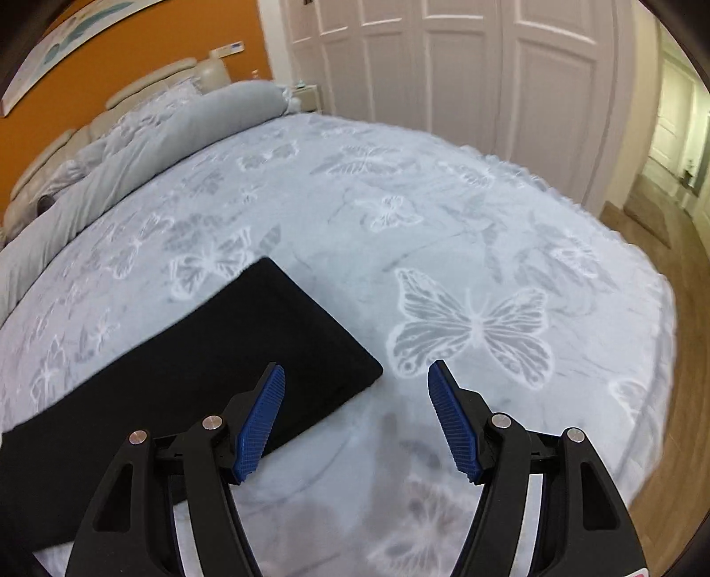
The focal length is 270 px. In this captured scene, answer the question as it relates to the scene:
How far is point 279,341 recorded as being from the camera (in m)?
0.183

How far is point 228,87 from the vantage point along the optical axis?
23.02 inches

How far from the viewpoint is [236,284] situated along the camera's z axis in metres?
0.228

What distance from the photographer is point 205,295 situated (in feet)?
0.766

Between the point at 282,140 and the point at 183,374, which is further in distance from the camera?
the point at 282,140

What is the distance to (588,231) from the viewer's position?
234 millimetres

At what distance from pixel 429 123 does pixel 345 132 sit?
0.825 metres

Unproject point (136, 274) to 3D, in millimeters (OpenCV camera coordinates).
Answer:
(-290, -32, 277)

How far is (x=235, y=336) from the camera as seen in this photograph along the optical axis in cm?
19.2

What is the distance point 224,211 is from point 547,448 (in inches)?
15.70

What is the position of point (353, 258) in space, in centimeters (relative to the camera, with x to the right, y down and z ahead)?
(-0.3, -3.5, 23.9)

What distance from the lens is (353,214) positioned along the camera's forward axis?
283 millimetres

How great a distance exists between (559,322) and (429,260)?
0.122 m

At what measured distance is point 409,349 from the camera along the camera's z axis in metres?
0.179

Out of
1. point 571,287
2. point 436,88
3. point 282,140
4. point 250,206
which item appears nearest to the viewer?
point 571,287

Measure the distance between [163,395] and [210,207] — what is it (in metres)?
0.287

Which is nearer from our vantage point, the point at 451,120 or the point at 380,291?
the point at 380,291

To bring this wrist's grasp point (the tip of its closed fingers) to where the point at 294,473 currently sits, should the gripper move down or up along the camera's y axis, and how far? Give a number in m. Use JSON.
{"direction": "down", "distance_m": 0.066}

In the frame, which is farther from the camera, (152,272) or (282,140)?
(282,140)

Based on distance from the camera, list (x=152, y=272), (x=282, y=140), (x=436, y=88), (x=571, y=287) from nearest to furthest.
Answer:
(x=571, y=287), (x=152, y=272), (x=282, y=140), (x=436, y=88)

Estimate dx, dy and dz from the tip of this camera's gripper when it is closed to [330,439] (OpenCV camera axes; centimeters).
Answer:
(-1.7, 4.6, 1.8)

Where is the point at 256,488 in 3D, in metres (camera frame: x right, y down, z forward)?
(-0.061, 0.114, 0.129)

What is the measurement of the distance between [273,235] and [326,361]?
164 mm

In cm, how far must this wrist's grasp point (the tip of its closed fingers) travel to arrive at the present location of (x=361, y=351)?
4.4

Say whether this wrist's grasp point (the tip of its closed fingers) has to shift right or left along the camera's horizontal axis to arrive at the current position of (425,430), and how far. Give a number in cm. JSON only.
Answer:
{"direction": "right", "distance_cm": 3.9}

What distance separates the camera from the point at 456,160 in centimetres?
35.2

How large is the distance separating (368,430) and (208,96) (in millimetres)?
913
